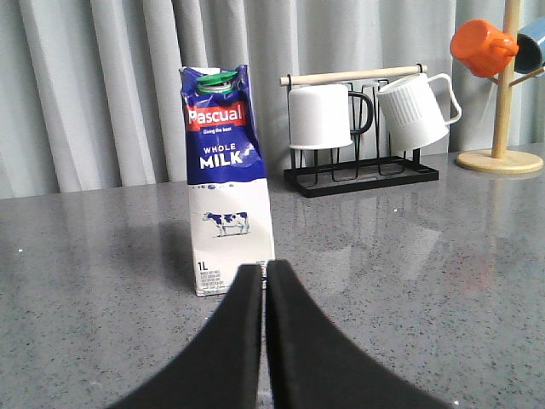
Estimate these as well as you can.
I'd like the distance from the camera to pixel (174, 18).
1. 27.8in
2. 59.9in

1

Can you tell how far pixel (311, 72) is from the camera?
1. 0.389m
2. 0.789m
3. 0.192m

2

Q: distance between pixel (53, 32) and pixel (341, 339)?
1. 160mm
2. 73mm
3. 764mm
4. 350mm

3

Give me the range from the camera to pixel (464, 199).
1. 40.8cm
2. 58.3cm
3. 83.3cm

2

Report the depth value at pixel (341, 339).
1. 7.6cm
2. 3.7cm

1

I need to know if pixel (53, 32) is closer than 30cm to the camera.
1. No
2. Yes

1

